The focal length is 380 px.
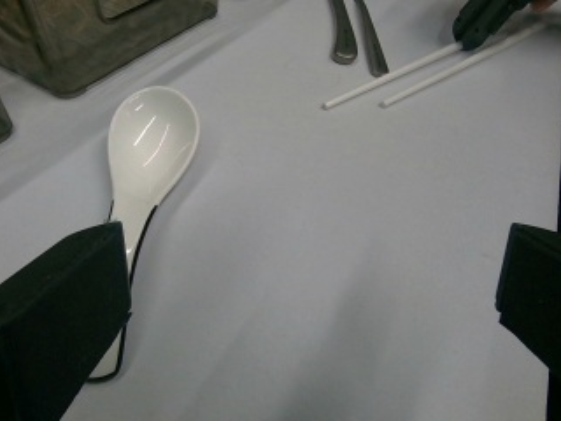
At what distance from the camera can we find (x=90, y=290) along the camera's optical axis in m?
0.07

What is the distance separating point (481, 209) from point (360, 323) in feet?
0.33

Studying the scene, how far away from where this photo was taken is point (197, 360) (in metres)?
0.14

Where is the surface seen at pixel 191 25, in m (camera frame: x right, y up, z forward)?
(-0.064, 0.134, 0.275)

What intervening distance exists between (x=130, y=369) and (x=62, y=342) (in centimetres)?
7.2

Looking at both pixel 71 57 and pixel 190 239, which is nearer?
pixel 190 239

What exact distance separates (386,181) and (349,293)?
0.243ft

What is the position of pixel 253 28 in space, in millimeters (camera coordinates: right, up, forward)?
(-21, 139, 291)

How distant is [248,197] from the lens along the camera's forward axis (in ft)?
0.61

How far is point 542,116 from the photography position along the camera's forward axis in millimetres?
268

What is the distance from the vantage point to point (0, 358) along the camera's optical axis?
0.06 metres

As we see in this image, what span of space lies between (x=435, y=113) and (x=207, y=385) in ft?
0.71

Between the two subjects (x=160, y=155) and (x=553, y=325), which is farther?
(x=160, y=155)

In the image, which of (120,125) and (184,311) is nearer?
(184,311)

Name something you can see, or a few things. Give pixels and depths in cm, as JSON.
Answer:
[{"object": "spoon", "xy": [148, 144], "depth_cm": 18.9}]

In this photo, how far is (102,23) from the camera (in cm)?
20.7

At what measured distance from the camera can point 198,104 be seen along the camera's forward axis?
0.740 ft

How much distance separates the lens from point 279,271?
16.4 centimetres
